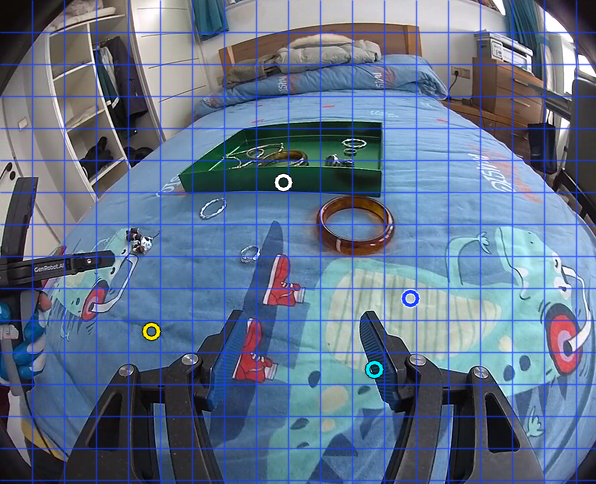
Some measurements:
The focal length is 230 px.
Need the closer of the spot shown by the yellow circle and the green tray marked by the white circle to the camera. spot shown by the yellow circle
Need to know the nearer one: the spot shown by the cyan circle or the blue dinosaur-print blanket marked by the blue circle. spot shown by the cyan circle
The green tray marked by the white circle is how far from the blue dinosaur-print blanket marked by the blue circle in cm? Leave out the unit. 19.5
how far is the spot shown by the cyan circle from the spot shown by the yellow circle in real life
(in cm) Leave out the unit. 19.4
